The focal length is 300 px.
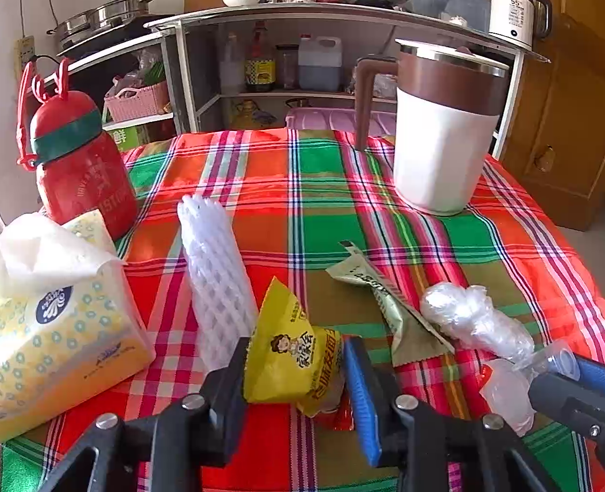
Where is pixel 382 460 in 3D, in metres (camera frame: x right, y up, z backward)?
(0.021, -0.055, -0.060)

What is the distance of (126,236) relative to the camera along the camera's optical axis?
8.28 inches

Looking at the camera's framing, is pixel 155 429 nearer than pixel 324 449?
Yes

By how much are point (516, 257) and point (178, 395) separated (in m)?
0.249

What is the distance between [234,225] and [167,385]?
124 mm

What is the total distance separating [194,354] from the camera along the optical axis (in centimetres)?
13.8

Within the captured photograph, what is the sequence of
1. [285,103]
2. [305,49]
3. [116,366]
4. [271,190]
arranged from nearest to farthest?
1. [116,366]
2. [271,190]
3. [305,49]
4. [285,103]

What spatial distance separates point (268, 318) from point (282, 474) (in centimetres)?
6.8

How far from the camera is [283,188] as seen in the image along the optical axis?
25.1 centimetres

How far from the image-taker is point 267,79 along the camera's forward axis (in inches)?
38.17

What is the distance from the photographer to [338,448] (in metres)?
0.105

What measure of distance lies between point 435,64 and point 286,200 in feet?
0.508

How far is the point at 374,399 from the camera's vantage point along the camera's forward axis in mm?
76

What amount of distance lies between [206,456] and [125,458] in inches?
0.92

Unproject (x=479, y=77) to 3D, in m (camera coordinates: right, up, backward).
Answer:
(0.117, 0.115, -0.148)

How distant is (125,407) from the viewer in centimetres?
11.3

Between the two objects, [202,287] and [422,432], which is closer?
[422,432]

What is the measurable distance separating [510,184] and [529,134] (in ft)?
3.047

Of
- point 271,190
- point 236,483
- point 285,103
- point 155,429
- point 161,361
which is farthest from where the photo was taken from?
point 285,103

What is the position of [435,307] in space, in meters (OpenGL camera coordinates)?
(0.067, -0.030, -0.136)

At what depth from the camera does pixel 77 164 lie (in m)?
0.164

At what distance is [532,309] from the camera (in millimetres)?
153

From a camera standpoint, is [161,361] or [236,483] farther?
[161,361]
